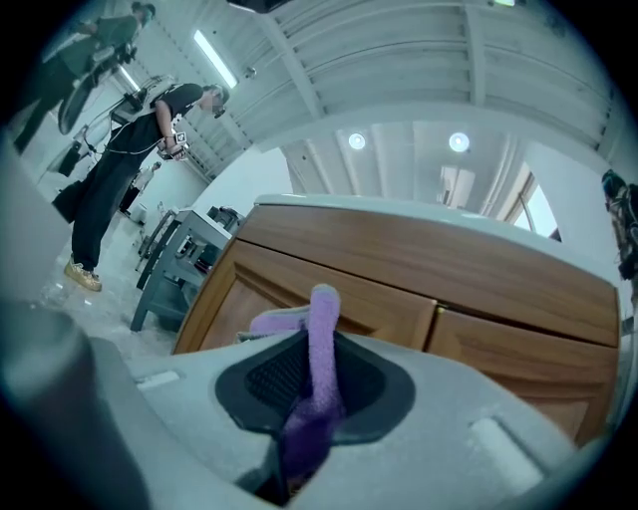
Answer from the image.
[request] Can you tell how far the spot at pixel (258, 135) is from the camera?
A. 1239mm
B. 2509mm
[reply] B.
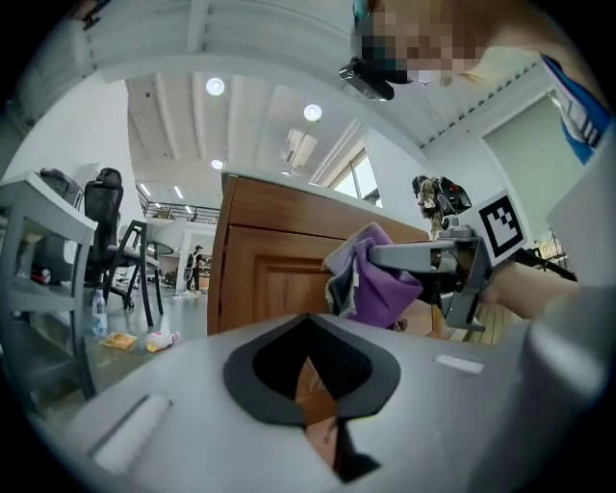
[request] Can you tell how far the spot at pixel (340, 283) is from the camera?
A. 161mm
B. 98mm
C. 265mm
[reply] A.
